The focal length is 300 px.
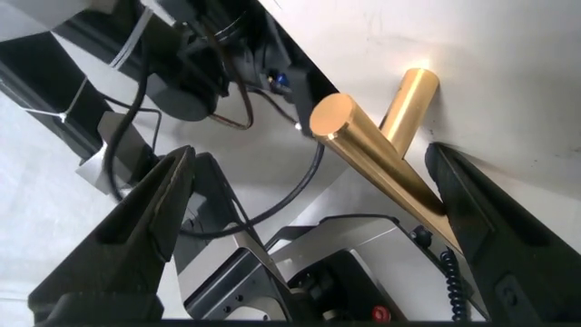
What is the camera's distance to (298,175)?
88.9cm

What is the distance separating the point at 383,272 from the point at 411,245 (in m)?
0.069

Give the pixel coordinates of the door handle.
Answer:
(363,136)

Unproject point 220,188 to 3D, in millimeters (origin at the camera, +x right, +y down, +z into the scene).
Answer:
(-112, 40, 489)

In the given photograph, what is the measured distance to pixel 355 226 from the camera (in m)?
0.590

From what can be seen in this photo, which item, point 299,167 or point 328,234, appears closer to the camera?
point 328,234

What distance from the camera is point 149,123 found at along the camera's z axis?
65.6 cm

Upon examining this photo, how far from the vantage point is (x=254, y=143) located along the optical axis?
76.7 cm

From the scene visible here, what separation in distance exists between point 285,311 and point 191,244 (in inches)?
7.08

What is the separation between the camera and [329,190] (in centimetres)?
97.7

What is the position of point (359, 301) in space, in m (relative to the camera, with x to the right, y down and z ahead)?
(0.126, 0.240, 0.517)

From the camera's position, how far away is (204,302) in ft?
1.329

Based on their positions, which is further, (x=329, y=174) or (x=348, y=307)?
(x=329, y=174)

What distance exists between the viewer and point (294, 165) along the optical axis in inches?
33.78

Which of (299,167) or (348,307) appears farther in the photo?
(299,167)

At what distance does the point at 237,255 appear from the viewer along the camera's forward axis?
40.5 centimetres

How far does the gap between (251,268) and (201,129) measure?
40.3 cm
